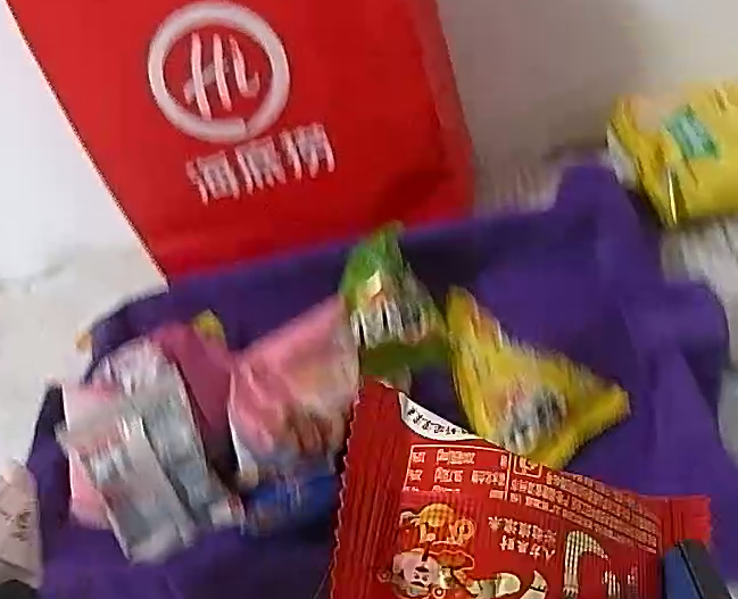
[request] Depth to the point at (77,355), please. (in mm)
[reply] 502 mm
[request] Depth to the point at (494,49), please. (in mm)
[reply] 471 mm
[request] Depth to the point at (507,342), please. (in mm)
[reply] 283 mm
